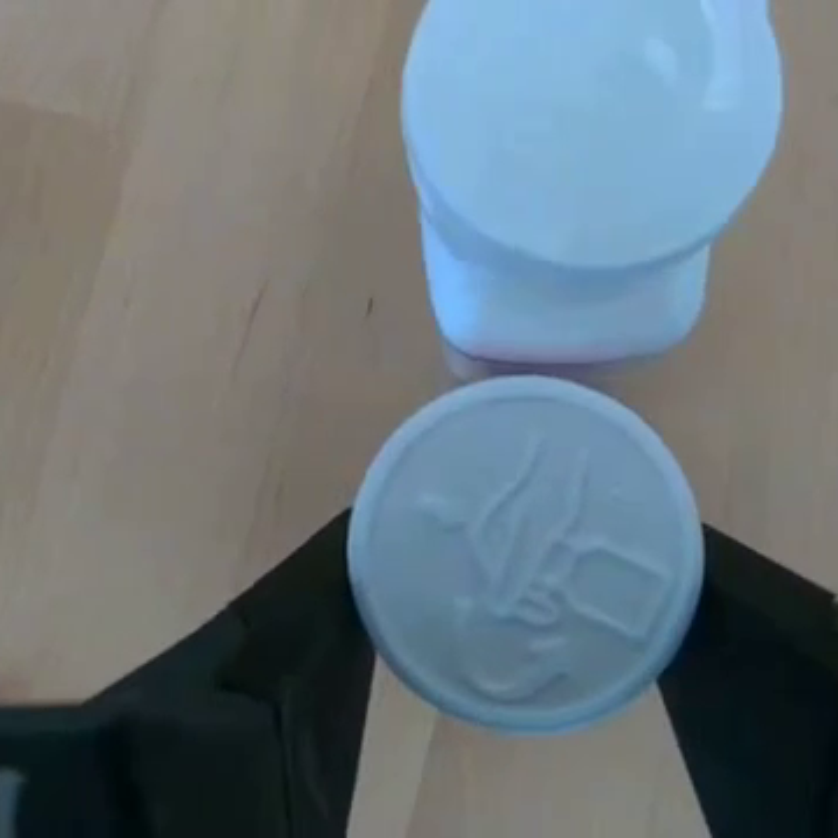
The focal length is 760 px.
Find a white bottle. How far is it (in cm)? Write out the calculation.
Pixel: (592, 105)
Edges: (415, 185), (753, 185)
Span in the image = 753 - 415 = 338 px
True span ≈ 3.3 cm
Distance from the camera = focal length * true span / span in the image = 760 * 3.3 / 338 = 7.4 cm
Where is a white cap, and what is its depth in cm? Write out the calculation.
Pixel: (524, 543)
Edges: (526, 378), (526, 732)
Span in the image = 732 - 378 = 354 px
True span ≈ 3.6 cm
Distance from the camera = focal length * true span / span in the image = 760 * 3.6 / 354 = 7.7 cm
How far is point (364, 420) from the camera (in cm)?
15.3
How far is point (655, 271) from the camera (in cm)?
7.5
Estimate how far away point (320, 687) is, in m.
0.070
